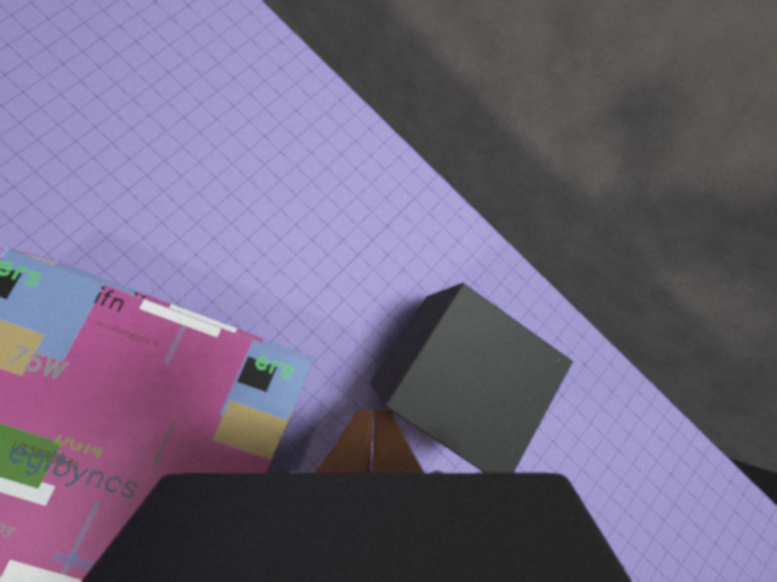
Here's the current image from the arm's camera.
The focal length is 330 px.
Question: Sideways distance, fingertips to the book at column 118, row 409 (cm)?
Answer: 10 cm left

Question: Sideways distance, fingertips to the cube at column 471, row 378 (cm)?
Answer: 4 cm right

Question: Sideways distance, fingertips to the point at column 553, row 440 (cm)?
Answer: 9 cm right

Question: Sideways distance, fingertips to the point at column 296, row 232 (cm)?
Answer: 4 cm left

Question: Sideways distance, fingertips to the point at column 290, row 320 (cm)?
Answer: 4 cm left

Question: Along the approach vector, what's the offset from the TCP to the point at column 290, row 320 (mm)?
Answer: ~40 mm

